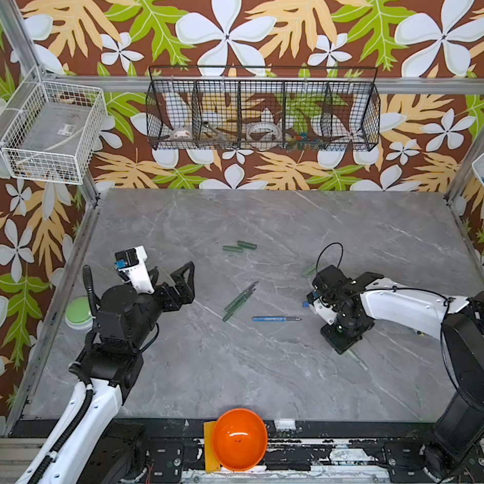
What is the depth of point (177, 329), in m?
0.946
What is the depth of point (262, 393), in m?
0.847
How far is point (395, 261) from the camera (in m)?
1.073
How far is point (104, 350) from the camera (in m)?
0.624
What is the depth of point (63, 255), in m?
1.105
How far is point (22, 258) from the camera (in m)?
0.900
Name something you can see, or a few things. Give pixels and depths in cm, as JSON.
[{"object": "orange bowl", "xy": [240, 439], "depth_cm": 78.1}, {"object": "black wire basket", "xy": [197, 111], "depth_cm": 98.7}, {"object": "white wire basket", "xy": [50, 131], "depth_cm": 87.1}]
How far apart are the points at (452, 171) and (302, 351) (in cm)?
77.0
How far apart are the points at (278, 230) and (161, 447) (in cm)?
63.9
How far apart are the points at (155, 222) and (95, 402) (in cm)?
69.6
